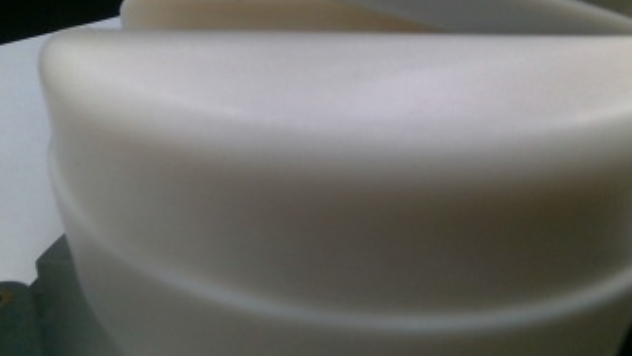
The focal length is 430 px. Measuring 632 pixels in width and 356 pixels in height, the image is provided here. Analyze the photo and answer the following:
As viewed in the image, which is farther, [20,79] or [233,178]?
[20,79]

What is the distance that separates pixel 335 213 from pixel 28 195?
207 millimetres

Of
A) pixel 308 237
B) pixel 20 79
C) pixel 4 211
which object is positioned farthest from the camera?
pixel 20 79

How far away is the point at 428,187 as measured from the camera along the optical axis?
4.7 cm

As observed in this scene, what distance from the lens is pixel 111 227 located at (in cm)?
5.2

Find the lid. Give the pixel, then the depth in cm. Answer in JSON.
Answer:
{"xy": [359, 183], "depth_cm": 4.6}

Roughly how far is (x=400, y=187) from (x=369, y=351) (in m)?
0.018

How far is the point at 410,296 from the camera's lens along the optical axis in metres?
0.048

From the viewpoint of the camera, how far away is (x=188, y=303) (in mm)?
49

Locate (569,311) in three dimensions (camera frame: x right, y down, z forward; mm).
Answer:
(31, 17, 55)

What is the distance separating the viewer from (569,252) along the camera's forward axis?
0.055 m

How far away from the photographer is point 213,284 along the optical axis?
48 mm

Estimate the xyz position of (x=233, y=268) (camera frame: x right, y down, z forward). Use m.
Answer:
(-0.009, 0.010, 0.047)

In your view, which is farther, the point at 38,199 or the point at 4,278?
the point at 38,199

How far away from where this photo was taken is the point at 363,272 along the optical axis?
47 millimetres

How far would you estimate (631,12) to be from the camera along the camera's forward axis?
1.083 m

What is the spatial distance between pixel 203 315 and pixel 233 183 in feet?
0.052

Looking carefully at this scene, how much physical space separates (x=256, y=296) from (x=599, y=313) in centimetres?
4.5
